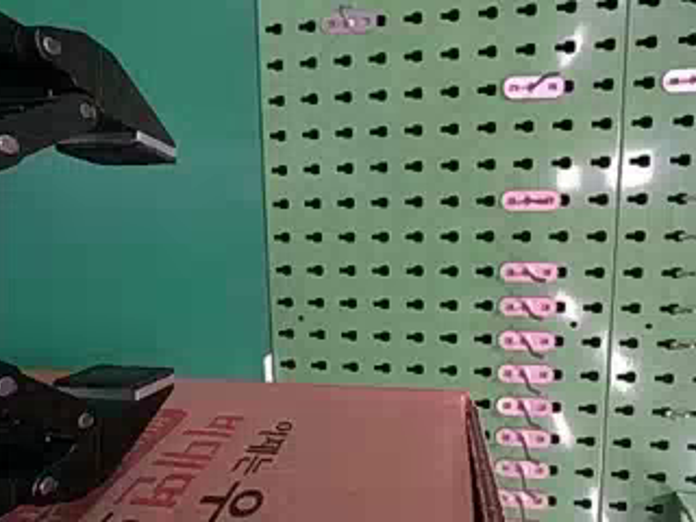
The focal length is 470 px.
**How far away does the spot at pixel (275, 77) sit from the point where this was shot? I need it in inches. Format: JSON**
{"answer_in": 27.0}

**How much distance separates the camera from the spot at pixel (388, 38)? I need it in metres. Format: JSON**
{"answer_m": 0.643}

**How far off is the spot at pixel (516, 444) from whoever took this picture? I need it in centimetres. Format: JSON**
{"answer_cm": 69.5}

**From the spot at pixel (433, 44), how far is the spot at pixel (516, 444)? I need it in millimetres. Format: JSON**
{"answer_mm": 593}

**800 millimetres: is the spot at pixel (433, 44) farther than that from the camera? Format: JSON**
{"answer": false}

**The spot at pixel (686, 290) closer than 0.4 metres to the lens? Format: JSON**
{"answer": false}

